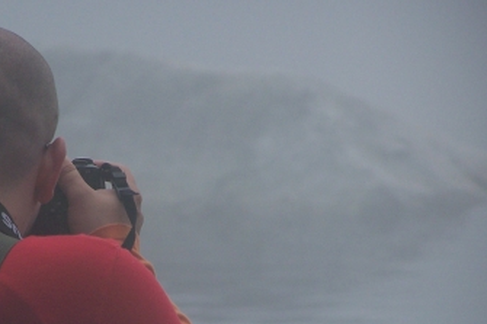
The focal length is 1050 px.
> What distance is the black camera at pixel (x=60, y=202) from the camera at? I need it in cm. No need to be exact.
116 cm.
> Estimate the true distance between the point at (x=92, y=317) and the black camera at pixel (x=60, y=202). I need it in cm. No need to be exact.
26 cm.
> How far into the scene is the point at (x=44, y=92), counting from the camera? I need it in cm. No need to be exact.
107 cm.
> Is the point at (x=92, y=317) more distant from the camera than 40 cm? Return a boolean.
True
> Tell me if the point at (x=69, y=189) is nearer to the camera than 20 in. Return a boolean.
False
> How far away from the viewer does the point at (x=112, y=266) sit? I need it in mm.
940 mm.
